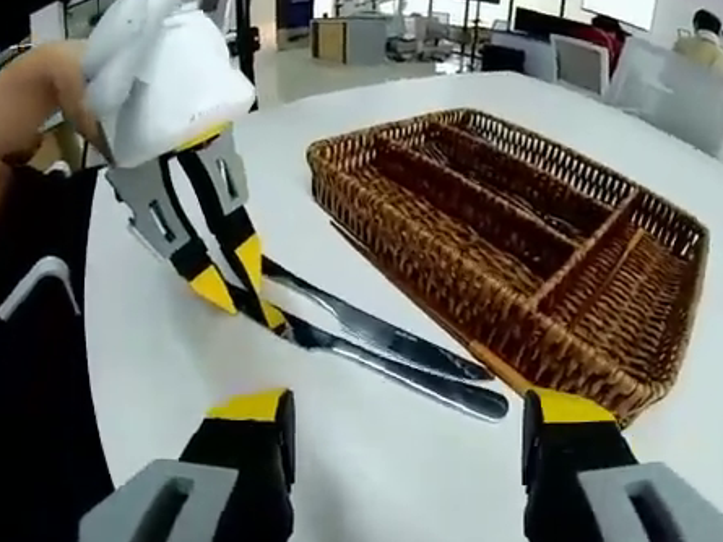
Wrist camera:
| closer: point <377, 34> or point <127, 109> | point <127, 109> |
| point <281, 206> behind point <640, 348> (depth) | 15.2 cm |
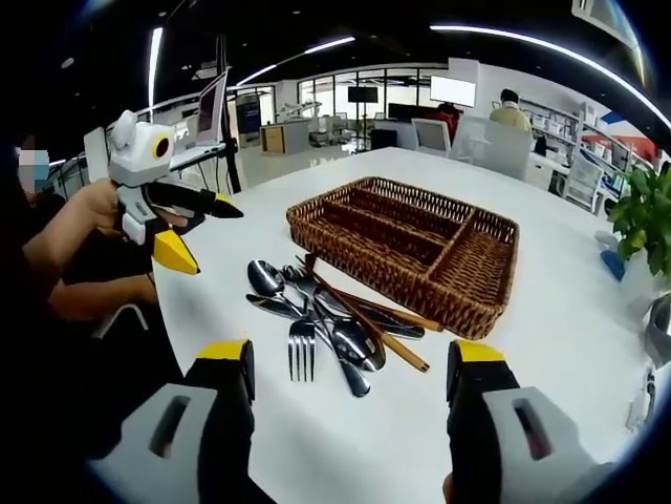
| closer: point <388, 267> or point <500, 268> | point <388, 267> |
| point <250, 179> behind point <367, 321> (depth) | 302.1 cm |
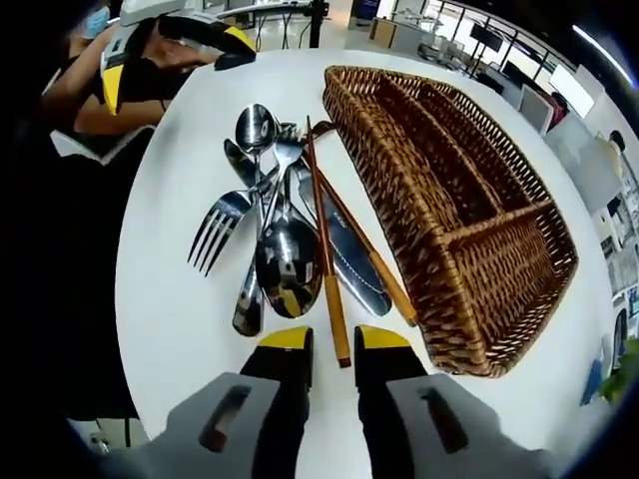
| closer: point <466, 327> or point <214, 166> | point <466, 327> |
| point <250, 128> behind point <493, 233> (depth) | 3.4 cm |
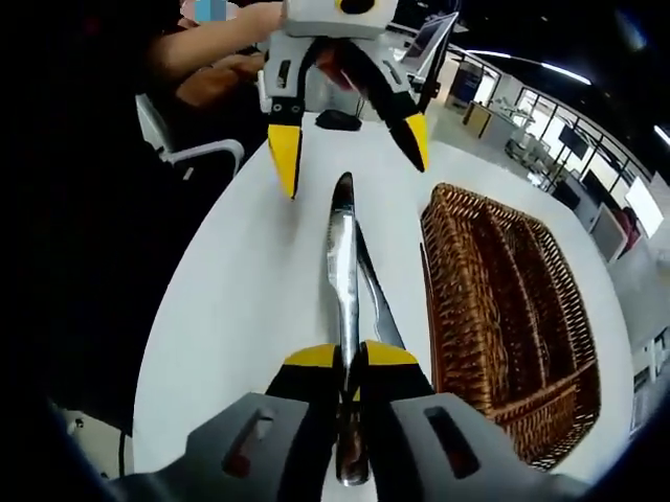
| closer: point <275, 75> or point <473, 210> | point <275, 75> |
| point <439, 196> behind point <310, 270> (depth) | 3.1 cm |
